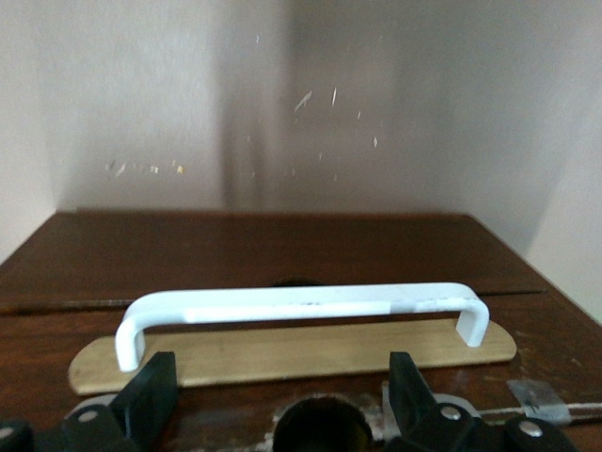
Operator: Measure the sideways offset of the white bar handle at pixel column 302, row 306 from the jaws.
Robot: 1.0 cm to the right
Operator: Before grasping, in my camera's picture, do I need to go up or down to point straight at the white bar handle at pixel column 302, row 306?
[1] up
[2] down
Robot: 1
